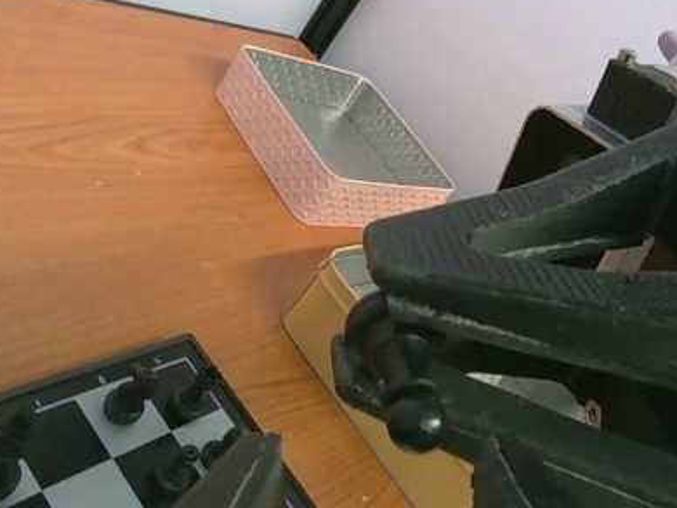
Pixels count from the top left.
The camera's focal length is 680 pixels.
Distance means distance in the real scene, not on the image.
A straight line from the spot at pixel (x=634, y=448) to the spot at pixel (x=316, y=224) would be 44.6 centimetres long.
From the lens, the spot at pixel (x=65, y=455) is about 28.0 centimetres away.
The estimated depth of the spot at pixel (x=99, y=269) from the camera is 38.5 centimetres.
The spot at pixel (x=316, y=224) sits 54.8 centimetres from the camera.
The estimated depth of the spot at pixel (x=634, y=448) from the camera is 11.0 centimetres.
